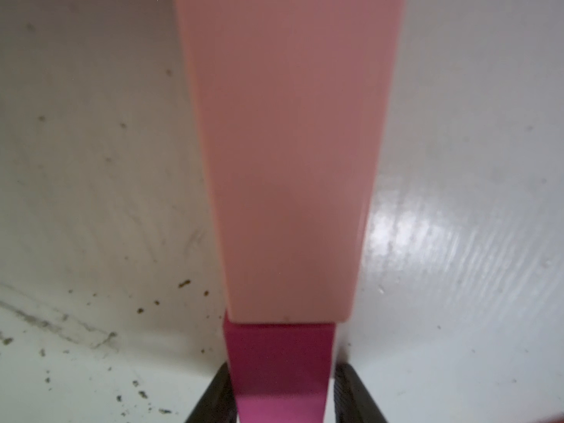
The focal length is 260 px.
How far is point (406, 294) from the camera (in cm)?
7.8
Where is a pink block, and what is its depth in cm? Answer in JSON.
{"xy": [280, 357], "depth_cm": 7.0}
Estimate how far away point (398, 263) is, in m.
0.072
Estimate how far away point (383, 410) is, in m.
0.113
